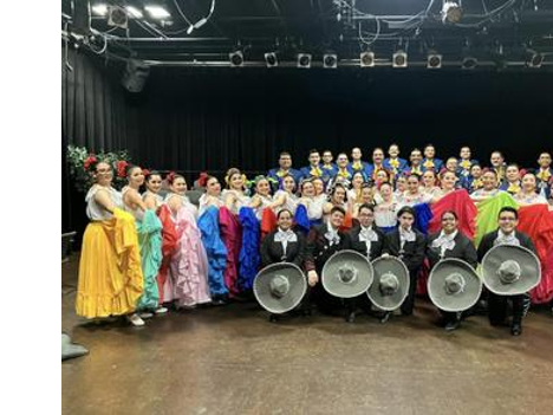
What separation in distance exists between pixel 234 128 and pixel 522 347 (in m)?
9.21

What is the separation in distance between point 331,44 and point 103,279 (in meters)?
6.59

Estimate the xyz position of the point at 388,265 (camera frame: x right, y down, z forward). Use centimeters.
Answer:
(95, 50, 370)

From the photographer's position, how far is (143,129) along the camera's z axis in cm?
1126

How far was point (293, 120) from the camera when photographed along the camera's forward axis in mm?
11055

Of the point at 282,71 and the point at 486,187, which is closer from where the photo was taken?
the point at 486,187

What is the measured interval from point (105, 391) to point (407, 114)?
30.6ft

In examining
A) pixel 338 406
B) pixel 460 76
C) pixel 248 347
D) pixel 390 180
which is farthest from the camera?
pixel 460 76

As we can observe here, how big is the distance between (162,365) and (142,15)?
7346mm

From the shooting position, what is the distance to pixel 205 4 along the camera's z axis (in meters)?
8.19

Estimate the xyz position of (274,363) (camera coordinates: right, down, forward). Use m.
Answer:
(-0.01, 1.05, 3.00)

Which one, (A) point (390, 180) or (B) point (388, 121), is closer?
(A) point (390, 180)

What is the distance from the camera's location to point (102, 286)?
3.85m

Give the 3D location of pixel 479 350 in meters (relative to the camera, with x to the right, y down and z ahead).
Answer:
(1.48, 1.05, 3.07)

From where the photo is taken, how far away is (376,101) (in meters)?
10.5

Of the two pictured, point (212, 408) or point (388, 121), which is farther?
point (388, 121)

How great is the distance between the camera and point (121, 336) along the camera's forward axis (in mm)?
3769

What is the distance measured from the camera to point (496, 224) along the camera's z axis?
429 centimetres

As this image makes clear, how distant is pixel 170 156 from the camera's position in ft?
37.3

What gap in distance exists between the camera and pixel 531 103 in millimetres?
9746

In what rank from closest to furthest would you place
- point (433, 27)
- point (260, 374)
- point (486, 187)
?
point (260, 374) → point (486, 187) → point (433, 27)

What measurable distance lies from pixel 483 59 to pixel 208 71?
6.32m

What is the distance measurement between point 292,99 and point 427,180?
6.58 metres
